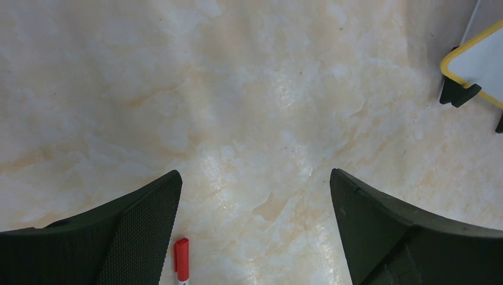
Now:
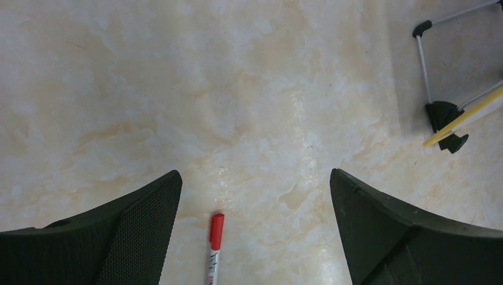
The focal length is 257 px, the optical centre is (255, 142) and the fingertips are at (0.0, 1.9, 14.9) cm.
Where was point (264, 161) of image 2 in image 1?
[230, 171]
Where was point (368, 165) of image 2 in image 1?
[352, 161]
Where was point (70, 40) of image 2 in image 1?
out of view
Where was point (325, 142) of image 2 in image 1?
[300, 140]
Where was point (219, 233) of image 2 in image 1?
[185, 260]
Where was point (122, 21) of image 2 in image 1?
[13, 16]
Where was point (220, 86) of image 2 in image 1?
[163, 89]
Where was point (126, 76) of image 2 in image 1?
[33, 88]
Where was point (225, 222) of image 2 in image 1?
[191, 246]
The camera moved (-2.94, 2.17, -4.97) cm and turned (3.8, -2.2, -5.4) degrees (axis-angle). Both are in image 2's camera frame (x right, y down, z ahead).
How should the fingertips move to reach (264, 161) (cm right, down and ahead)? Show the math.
Same point in image 1: (230, 171)
Lens distortion: small
Corrected for the turn = (230, 171) rotated by (-3.8, 2.2, 5.4) degrees = (236, 186)
Shift in x = 236 − 264 = -28 px
Pixels from centre = 236 − 255 = -19 px
Depth = (focal length × move right − pixels from centre × move ahead) ÷ shift = (257 × (-2.94) − (-19) × (-4.97)) ÷ (-28) = (-755.58 − 94.43) ÷ (-28) = -850.01 ÷ (-28) = 30.4 cm
Right of the camera = (x − centre x) × depth ÷ focal length = (264 − 255) × 30.4 ÷ 257 = 1.1 cm
Down from the camera = (y − centre y) × depth ÷ focal length = (161 − 142) × 30.4 ÷ 257 = 2.2 cm
Offset = (right, down, depth) − fingertips = (1.1, 2.2, 30.4) − (0.0, 1.9, 14.9) = (1.1, 0.3, 15.5) cm
Between the fingers? no
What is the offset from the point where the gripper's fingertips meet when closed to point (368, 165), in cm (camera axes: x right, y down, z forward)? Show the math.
Same point in image 1: (352, 161)
Lens distortion: small
Corrected for the turn = (352, 161) rotated by (-3.8, 2.2, 5.4) degrees = (361, 188)
Shift in y = 188 − 165 = 23 px
Pixels from centre = 188 − 142 = 46 px
Depth = (focal length × move down − pixels from centre × move ahead) ÷ shift = (257 × 2.17 − 46 × (-4.97)) ÷ 23 = (557.69 − (-228.62)) ÷ 23 = 786.31 ÷ 23 = 34.2 cm
Right of the camera = (x − centre x) × depth ÷ focal length = (368 − 255) × 34.2 ÷ 257 = 15.0 cm
Down from the camera = (y − centre y) × depth ÷ focal length = (165 − 142) × 34.2 ÷ 257 = 3.1 cm
Offset = (right, down, depth) − fingertips = (15.0, 3.1, 34.2) − (0.0, 1.9, 14.9) = (15.0, 1.2, 19.3) cm
Between the fingers? no
